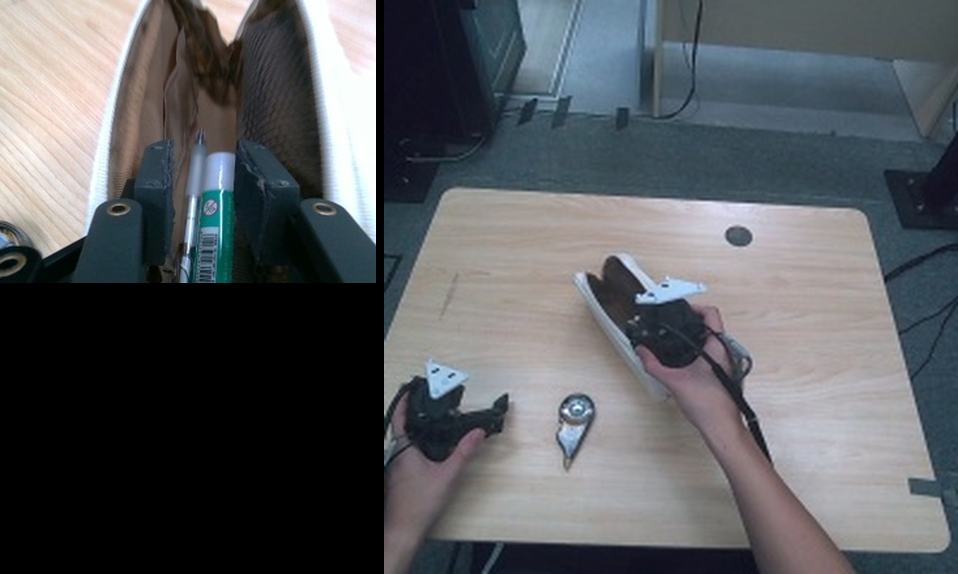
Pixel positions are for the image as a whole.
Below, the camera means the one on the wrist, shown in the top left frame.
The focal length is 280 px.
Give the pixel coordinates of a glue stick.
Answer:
(216, 231)

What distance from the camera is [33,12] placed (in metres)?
0.29

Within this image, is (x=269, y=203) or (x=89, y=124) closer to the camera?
(x=269, y=203)

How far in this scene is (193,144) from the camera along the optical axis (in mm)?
194

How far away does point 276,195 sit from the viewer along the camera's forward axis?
0.07 m

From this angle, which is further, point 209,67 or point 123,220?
point 209,67

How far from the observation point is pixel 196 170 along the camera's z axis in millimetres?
175

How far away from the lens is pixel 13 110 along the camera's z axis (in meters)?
0.23

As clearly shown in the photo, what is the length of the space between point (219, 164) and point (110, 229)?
113 millimetres

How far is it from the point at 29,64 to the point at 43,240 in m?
0.16

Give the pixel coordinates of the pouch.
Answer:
(276, 88)

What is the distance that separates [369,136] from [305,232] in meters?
0.18

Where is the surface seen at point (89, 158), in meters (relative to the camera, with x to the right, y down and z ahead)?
(-0.072, 0.012, 0.205)

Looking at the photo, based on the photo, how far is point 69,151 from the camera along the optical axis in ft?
0.68

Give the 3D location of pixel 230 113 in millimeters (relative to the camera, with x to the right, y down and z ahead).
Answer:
(32, -21, 217)

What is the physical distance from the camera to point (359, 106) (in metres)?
0.23

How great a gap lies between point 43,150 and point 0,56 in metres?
0.12

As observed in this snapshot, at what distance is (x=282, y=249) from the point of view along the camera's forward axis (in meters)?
0.08
